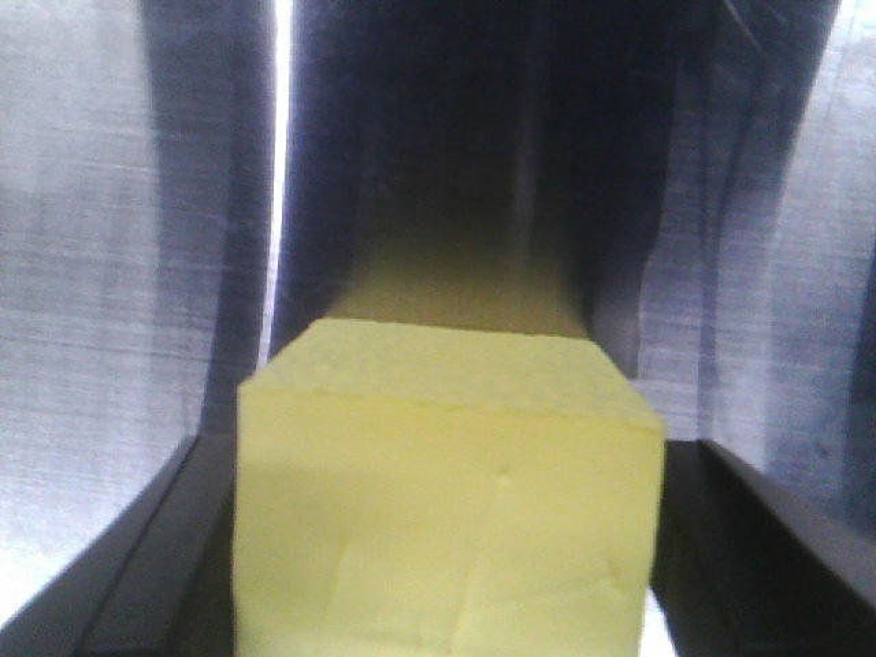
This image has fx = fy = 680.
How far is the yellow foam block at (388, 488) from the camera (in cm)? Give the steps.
Real span ≈ 5.2 cm
Opposite edges: (238, 488), (659, 488)
Span in the image = 659 − 238 = 421 px
Distance = focal length × real span ÷ span in the image = 680 × 5.2 ÷ 421 = 8.4 cm
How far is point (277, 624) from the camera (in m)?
0.09
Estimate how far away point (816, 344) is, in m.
0.14
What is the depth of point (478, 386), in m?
0.10
